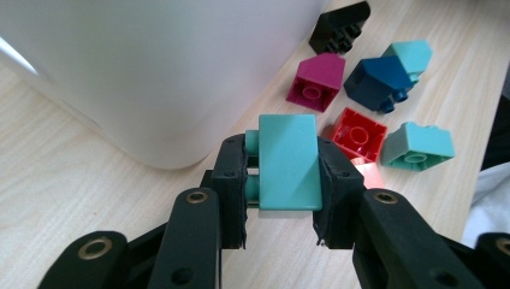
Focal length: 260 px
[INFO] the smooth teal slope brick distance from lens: 93 millimetres
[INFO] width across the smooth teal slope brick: 22 millimetres
